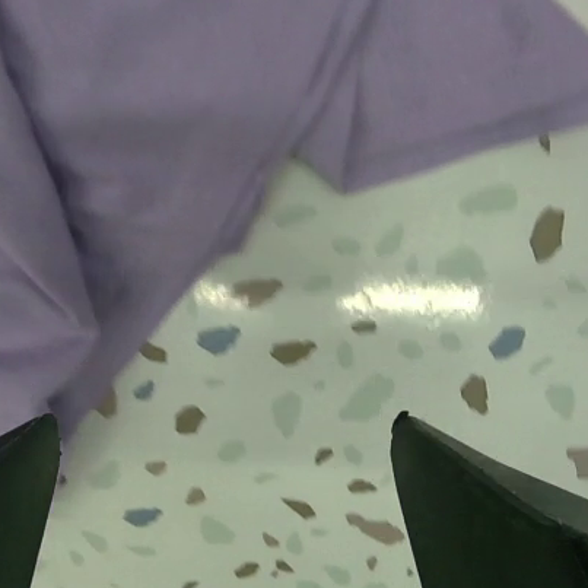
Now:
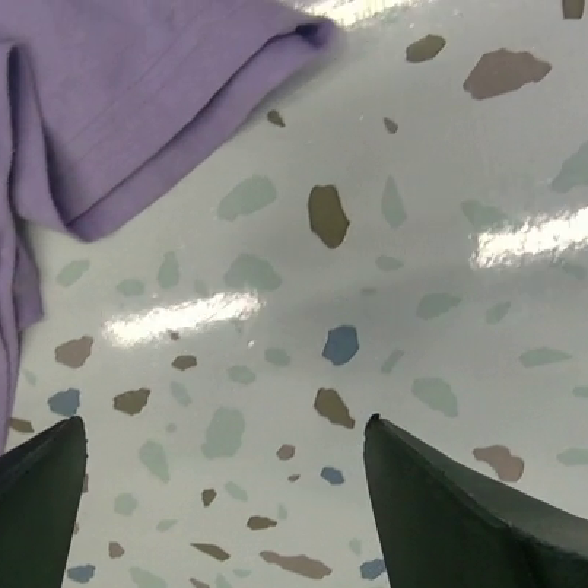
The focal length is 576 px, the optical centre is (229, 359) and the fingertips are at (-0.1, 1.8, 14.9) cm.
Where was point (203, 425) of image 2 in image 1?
[352, 387]
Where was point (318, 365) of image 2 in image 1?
[481, 355]
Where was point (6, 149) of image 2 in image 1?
[327, 82]
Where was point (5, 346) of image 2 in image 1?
[195, 268]
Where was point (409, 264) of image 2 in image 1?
out of view
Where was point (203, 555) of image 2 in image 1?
[288, 510]
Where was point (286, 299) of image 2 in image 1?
[480, 293]
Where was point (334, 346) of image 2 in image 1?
[501, 342]
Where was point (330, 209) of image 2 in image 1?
[552, 229]
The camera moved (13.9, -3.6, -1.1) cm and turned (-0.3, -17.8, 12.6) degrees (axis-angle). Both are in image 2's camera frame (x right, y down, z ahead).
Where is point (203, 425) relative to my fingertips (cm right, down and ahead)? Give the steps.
Match in image 1: (352, 387)
Lens distortion: small
Without the rotation = (352, 387) rotated by (0.3, 17.8, -12.6) degrees = (561, 335)
Disparity in x = 561 - 203 = 358 px
Pixels from centre = 561 - 229 = 332 px
Depth = (focal length * move right - pixels from centre * move ahead) / disparity = (576 * 13.9 - 332 * (-1.1)) / 358 = (8006.4 - (-365.2)) / 358 = 8371.6 / 358 = 23.4 cm
Right of the camera = (x - centre x) * depth / focal length = (203 - 229) * 23.4 / 576 = -1.1 cm
Down from the camera = (y - centre y) * depth / focal length = (425 - 359) * 23.4 / 576 = 2.7 cm
From the fingertips = (right, down, depth) - fingertips = (-1.1, 2.7, 23.4) - (-0.1, 1.8, 14.9) = (-1.0, 0.9, 8.5) cm
Between the fingers? no
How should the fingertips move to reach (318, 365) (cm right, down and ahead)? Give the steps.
Match in image 1: (481, 355)
Lens distortion: small
Without the rotation = (481, 355) rotated by (0.3, 17.8, -12.6) degrees = (726, 261)
Disparity in x = 726 - 318 = 408 px
Pixels from centre = 726 - 229 = 497 px
Depth = (focal length * move right - pixels from centre * move ahead) / disparity = (576 * 13.9 - 497 * (-1.1)) / 408 = (8006.4 - (-546.7)) / 408 = 8553.1 / 408 = 21.0 cm
Right of the camera = (x - centre x) * depth / focal length = (318 - 229) * 21.0 / 576 = 3.2 cm
Down from the camera = (y - centre y) * depth / focal length = (365 - 359) * 21.0 / 576 = 0.2 cm
From the fingertips = (right, down, depth) - fingertips = (3.2, 0.2, 21.0) - (-0.1, 1.8, 14.9) = (3.3, -1.6, 6.1) cm
Between the fingers? no
